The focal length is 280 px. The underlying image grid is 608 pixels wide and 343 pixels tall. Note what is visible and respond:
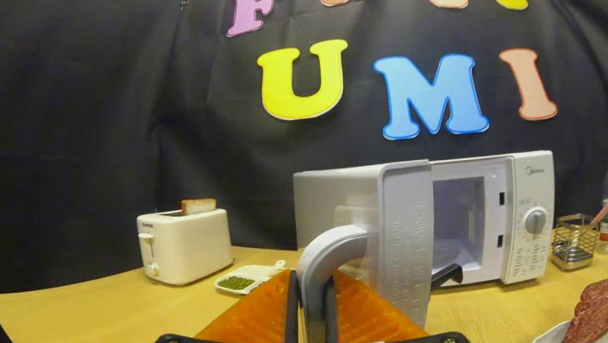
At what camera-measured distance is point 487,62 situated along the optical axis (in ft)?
2.354

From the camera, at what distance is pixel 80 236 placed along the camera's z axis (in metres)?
0.689

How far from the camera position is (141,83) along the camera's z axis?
3.169 feet

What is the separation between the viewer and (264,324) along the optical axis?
3.62 inches

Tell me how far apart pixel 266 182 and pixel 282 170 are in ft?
0.232

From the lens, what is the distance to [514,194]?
0.318 metres

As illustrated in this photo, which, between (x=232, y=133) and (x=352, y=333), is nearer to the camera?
(x=352, y=333)

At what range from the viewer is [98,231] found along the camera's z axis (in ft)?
2.484

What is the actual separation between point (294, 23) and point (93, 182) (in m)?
0.994

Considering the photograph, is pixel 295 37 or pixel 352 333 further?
pixel 295 37

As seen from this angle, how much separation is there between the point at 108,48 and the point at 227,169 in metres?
0.740

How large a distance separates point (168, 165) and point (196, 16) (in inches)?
33.98

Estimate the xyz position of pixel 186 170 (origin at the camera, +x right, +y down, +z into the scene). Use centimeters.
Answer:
(-44.1, -0.4, 100.0)

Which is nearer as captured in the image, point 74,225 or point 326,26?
point 74,225

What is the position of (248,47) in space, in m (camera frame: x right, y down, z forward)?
(-0.221, -0.558, 1.001)

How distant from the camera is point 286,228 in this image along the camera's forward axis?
0.864 metres

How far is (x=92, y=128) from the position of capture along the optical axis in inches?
30.27
